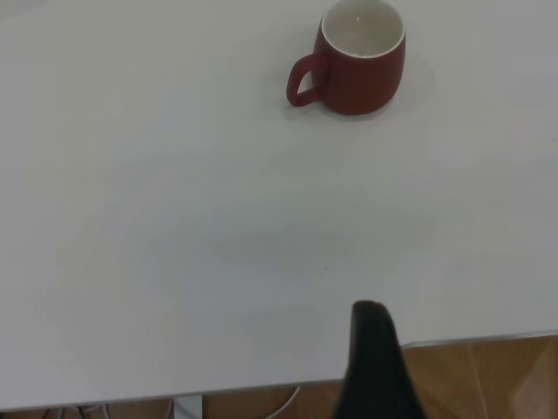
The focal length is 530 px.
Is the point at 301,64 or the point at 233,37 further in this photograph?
the point at 233,37

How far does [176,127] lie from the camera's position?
0.549 metres

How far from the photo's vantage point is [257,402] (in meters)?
1.180

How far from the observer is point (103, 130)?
54.9 cm

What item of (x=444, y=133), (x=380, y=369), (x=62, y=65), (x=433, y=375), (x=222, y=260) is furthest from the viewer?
(x=433, y=375)

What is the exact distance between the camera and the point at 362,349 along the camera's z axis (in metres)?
0.102

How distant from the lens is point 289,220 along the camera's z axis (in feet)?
1.630

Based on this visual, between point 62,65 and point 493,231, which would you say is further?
point 62,65

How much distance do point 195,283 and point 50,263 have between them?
13.5 cm

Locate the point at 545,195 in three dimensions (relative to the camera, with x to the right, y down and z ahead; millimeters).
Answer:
(241, -18, 499)

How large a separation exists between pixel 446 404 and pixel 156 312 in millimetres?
937

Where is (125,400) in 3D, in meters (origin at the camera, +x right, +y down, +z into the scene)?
(-0.128, 0.149, 0.434)

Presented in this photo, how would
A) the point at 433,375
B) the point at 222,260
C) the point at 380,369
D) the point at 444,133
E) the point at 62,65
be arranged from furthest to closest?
the point at 433,375 > the point at 62,65 > the point at 444,133 > the point at 222,260 > the point at 380,369

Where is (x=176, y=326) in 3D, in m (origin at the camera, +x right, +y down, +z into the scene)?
(-0.092, 0.094, 0.456)

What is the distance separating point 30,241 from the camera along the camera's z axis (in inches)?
19.52

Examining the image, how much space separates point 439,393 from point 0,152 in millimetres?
1030

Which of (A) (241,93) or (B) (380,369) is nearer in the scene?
(B) (380,369)

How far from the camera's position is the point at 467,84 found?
563 millimetres

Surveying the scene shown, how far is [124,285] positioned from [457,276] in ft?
0.957

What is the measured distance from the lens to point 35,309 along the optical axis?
0.467m

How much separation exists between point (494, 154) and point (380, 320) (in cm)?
45.5

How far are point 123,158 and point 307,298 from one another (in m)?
0.232

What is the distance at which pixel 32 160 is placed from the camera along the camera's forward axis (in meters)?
0.535
